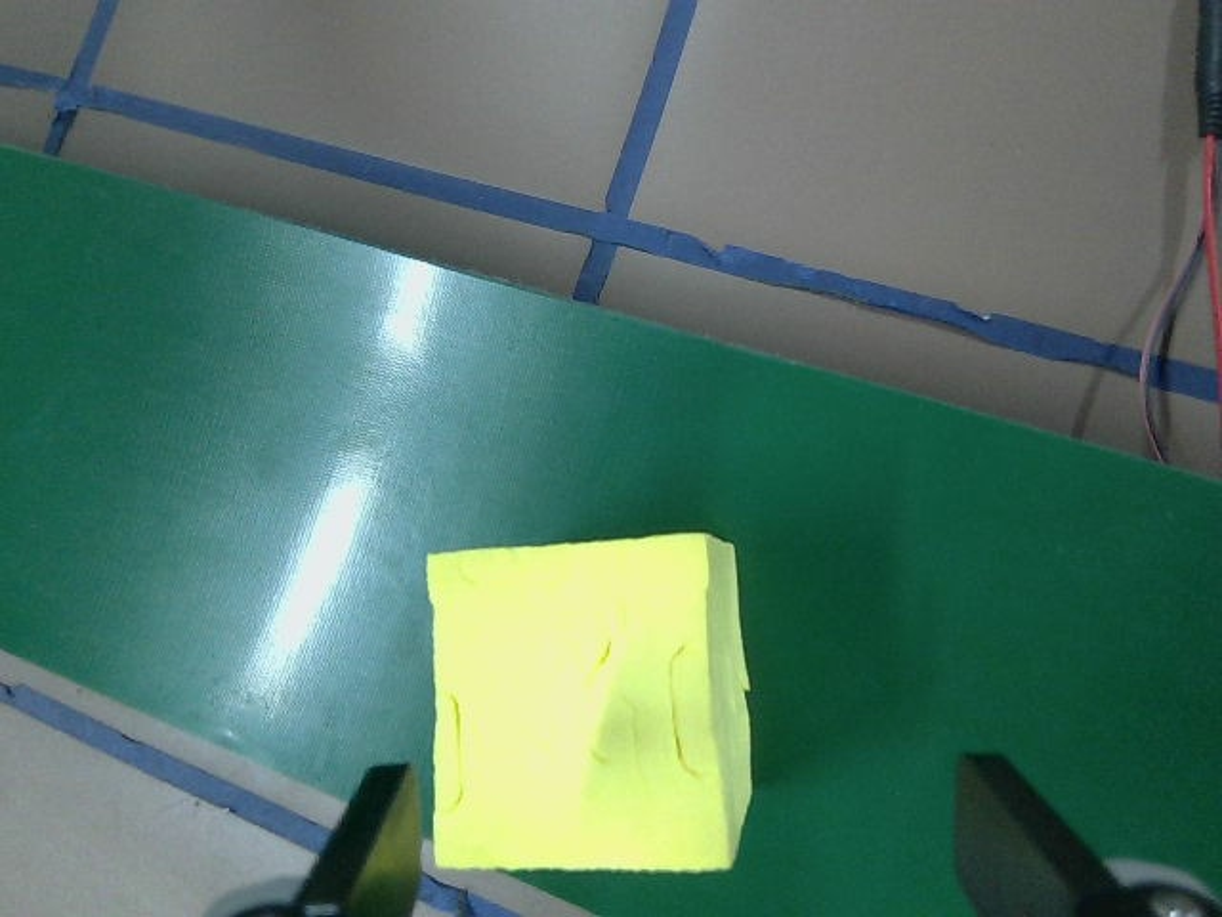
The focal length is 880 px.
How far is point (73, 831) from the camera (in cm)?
33.5
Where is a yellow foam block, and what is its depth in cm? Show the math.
Location: (592, 749)
Edges: (586, 543), (593, 868)
Size in pixels = √((593 - 586)² + (868 - 543)²) = 325 px
Physical size ≈ 5.8 cm
Distance = focal length · physical size / size in pixels = 880 · 5.8 / 325 = 15.7 cm
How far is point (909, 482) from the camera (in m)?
0.217
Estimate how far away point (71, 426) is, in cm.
26.7
